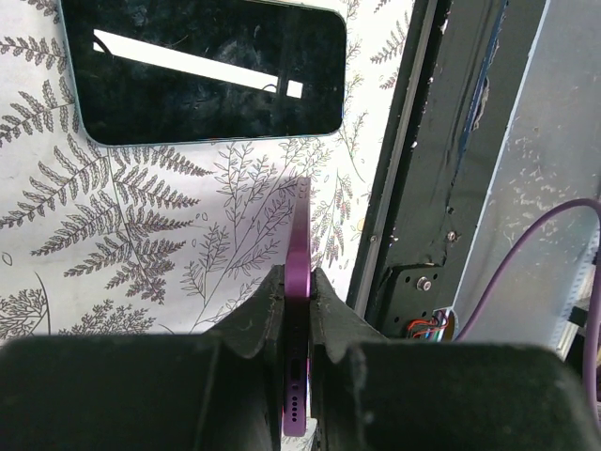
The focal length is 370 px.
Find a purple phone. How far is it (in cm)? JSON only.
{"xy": [297, 270], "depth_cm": 10.9}
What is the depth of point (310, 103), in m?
0.218
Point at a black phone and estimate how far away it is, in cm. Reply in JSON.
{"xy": [170, 70], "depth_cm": 17.5}
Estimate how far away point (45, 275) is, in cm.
17.9
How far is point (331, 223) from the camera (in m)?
0.269
